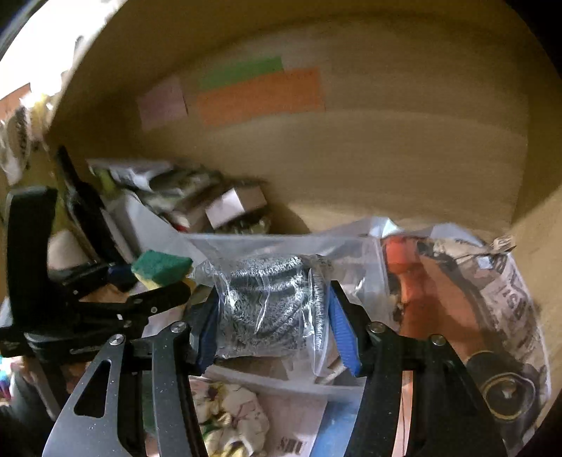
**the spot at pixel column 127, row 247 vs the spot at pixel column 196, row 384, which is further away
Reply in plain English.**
It's the spot at pixel column 127, row 247.

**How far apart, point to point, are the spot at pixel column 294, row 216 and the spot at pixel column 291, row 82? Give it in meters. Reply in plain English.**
0.216 m

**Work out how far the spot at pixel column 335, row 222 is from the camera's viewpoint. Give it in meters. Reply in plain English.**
That's 0.342 m.

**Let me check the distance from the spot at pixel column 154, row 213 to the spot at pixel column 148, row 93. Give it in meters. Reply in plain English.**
Somewhere around 0.262 m.

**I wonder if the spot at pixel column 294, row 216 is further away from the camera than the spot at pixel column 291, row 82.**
Yes

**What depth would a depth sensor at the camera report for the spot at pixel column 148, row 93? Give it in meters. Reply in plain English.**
I'd say 0.317 m.

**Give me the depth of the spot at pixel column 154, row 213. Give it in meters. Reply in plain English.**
Maybe 0.311 m.

